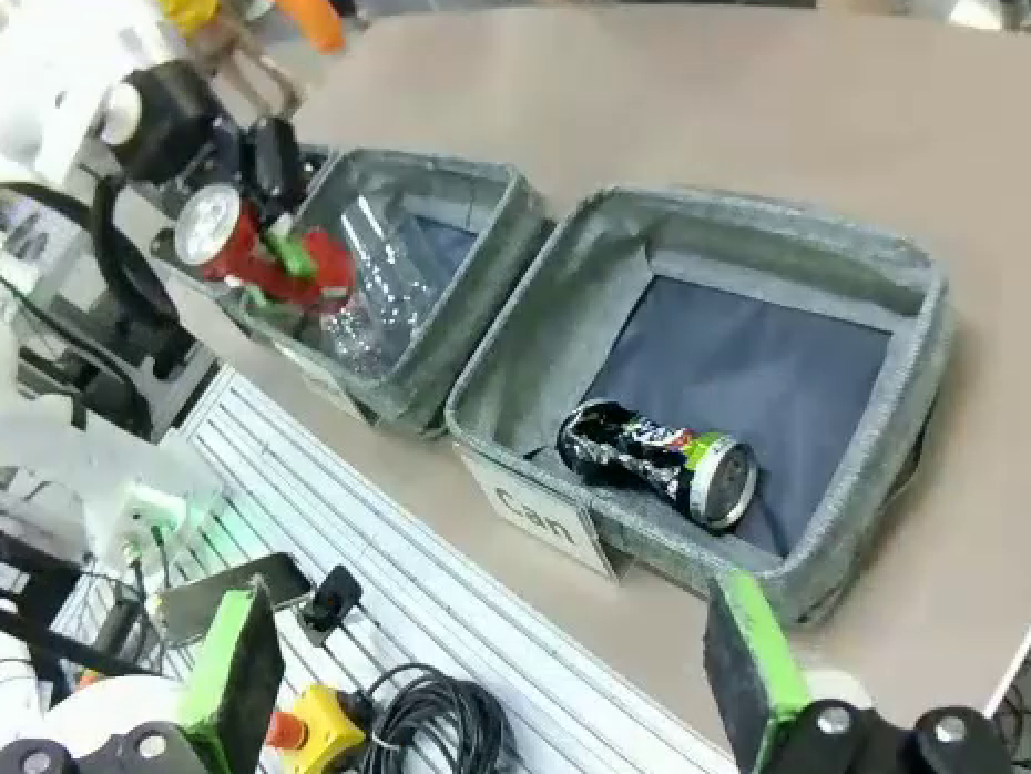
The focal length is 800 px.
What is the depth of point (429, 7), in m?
2.233
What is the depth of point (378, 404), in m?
0.655
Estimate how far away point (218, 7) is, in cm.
333.0
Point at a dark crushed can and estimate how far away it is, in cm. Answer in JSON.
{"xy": [699, 473], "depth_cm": 45.3}
